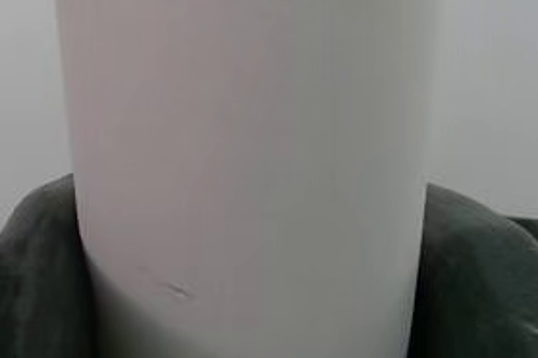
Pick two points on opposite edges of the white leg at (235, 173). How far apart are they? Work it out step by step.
Physical size ≈ 3.1 cm
Edge pixels: (76, 173), (423, 173)
Apparent size = 423 - 76 = 347 px
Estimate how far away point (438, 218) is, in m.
0.07
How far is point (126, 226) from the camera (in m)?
0.07
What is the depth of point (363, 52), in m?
0.06
